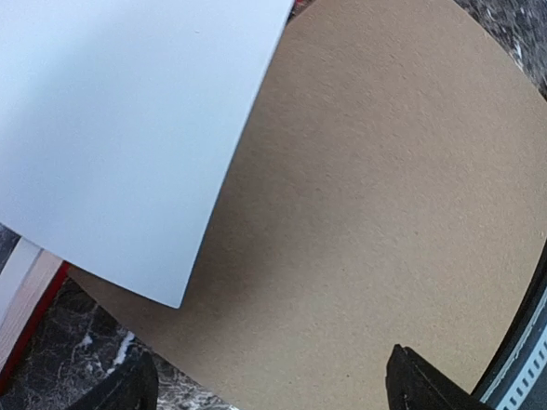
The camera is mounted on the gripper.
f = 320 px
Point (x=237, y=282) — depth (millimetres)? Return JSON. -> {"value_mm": 186}
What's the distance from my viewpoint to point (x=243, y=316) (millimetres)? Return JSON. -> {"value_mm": 184}
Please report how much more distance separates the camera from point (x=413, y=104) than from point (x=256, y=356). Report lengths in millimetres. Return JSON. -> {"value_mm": 37}
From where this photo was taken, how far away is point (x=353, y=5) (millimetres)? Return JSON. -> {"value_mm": 223}
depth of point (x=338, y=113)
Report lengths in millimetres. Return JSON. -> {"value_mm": 208}
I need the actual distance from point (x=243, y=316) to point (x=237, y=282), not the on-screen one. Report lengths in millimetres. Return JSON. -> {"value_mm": 21}
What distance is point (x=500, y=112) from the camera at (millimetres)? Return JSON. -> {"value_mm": 234}
